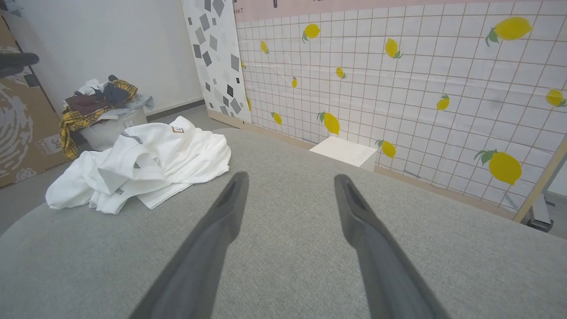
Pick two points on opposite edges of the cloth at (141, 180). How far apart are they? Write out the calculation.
True size: about 11.5 cm
Edge pixels: (119, 136), (154, 207)
Size in pixels = sqrt((154 - 119)^2 + (207 - 136)^2) = 79 px
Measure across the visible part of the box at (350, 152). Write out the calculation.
True size: about 23.3 cm
Edge pixels: (320, 142), (375, 160)
Size in pixels = sqrt((375 - 320)^2 + (160 - 142)^2) = 58 px
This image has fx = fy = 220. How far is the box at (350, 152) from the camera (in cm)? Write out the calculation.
Depth = focal length * true size / size in pixels = 220 * 23.3 / 58 = 88.4 cm
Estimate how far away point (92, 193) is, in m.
0.355
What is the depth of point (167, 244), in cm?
26.0
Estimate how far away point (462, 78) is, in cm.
59.3
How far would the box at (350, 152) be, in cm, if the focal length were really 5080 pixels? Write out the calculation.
Depth = focal length * true size / size in pixels = 5080 * 23.3 / 58 = 2040.8 cm
